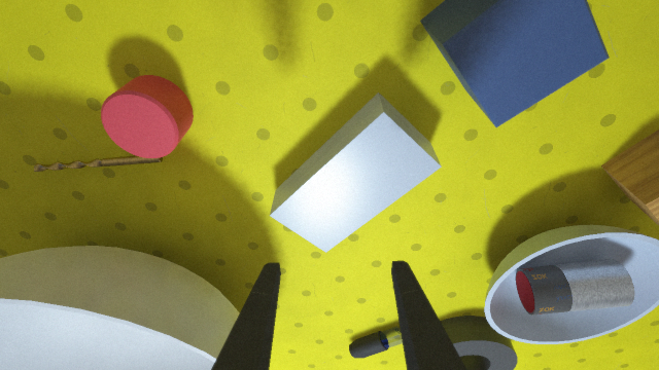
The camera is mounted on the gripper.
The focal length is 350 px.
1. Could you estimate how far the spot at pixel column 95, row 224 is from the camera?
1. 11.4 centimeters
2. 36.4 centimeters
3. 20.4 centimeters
3
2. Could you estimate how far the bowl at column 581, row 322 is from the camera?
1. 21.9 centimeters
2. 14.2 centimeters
1
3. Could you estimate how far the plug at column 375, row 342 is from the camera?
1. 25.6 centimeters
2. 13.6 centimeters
1
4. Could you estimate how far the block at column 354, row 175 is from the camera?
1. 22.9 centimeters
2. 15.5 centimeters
2
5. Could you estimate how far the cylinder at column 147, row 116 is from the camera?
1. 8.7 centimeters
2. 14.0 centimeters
2
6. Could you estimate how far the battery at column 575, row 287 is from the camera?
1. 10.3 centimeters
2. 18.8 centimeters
2
